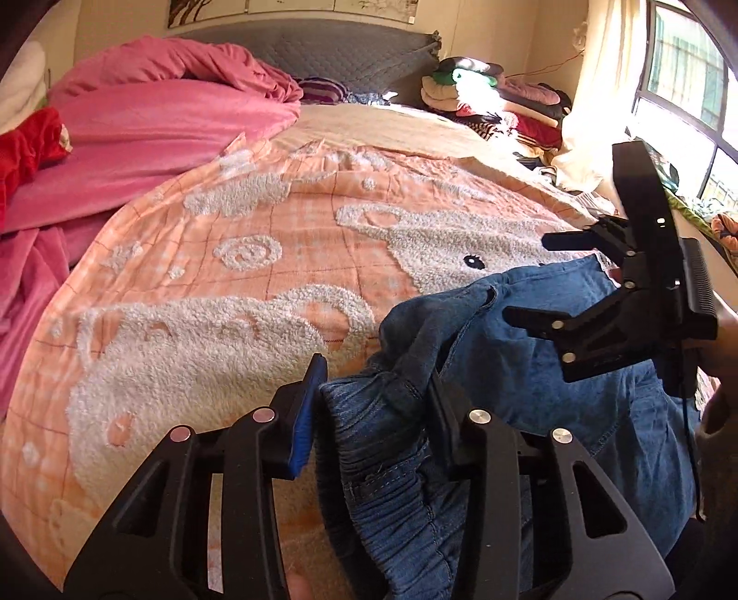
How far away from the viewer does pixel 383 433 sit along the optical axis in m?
0.107

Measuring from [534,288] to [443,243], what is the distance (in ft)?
0.370

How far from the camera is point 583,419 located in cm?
15.4

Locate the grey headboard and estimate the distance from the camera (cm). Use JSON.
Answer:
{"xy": [323, 51], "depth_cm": 127.6}

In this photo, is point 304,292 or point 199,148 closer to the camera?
point 304,292

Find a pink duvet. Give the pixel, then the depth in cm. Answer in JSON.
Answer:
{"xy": [162, 116], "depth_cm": 29.2}

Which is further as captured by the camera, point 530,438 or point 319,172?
point 319,172

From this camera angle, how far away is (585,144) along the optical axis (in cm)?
119.8

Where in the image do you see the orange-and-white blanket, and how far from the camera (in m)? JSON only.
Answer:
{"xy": [277, 240], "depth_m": 0.286}

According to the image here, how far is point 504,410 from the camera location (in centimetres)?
15.4

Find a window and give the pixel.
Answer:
[683, 83]

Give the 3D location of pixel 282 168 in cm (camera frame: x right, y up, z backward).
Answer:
(-12.8, 18.8, -38.2)

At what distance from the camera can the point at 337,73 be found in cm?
137.7

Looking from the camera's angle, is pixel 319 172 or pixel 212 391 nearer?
pixel 212 391

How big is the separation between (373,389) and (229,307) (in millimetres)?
138

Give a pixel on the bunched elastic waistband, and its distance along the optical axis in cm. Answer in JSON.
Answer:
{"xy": [378, 462], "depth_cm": 10.5}

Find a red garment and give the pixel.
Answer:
(28, 148)

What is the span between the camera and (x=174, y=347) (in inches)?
6.62

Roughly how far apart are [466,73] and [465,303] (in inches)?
70.67

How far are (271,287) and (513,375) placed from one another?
0.649 feet

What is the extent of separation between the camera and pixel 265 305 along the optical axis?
0.671 feet

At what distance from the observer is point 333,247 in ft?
0.917

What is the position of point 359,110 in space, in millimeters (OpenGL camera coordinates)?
(-39, 858, -1127)
